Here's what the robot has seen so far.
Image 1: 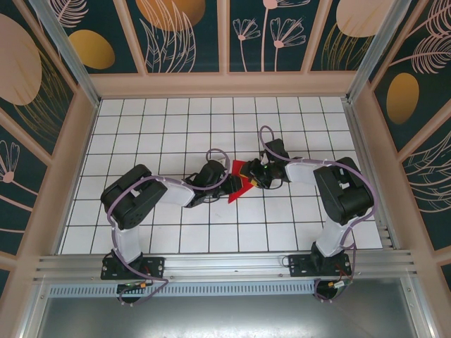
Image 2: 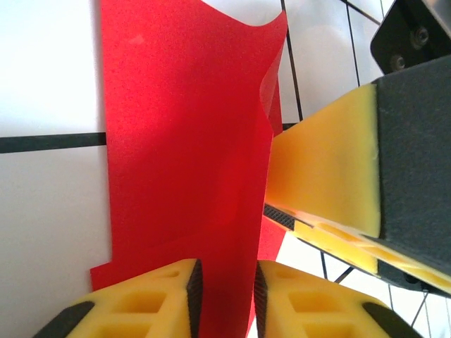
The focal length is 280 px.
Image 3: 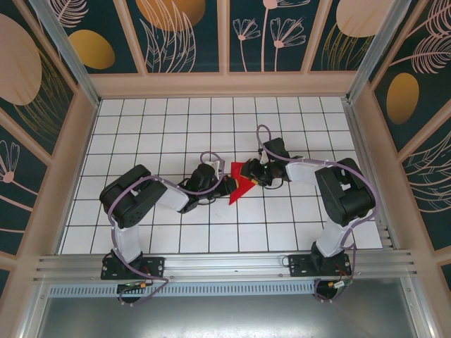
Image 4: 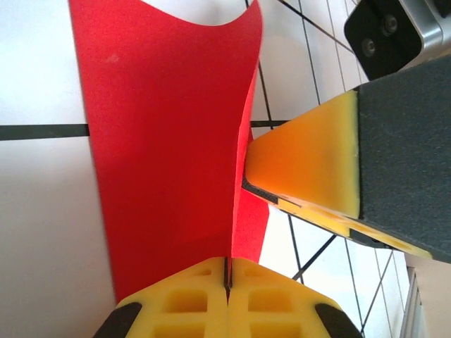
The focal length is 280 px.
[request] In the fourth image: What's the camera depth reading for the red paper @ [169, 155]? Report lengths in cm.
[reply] 10.9 cm.
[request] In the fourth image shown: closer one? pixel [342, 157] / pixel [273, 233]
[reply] Pixel [342, 157].
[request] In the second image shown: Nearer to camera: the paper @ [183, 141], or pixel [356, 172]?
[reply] Pixel [356, 172].
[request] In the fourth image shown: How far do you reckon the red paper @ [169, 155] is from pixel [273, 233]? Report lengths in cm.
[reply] 8.7 cm.
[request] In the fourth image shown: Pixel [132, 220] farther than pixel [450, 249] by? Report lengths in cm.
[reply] 2.7 cm.
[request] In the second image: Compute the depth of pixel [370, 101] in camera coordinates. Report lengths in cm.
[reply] 6.2 cm.
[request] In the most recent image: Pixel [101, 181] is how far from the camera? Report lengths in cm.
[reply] 8.9 cm.
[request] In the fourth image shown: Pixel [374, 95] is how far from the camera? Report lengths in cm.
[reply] 7.4 cm.
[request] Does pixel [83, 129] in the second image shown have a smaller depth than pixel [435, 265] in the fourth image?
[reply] Yes.
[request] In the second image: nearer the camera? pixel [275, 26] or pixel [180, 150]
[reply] Pixel [180, 150].
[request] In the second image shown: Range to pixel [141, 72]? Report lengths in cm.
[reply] 9.5 cm.
